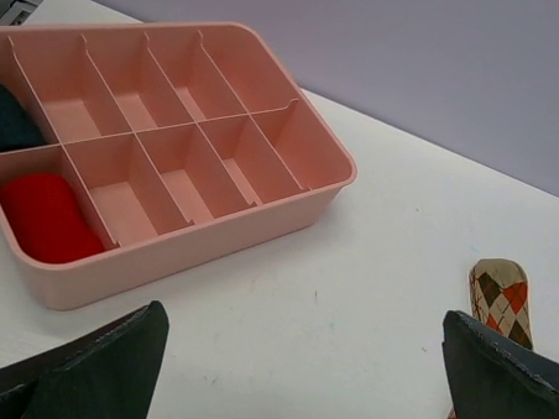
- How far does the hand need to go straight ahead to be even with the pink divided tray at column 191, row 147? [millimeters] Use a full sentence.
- For the fingertips to be even with the pink divided tray at column 191, row 147, the arm must advance 298 mm.
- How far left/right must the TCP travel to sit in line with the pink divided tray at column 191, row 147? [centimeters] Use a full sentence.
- With respect to the gripper tips, the lateral displacement of the pink divided tray at column 191, row 147 is 12.4 cm left.
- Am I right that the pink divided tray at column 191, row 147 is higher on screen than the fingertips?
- Yes.
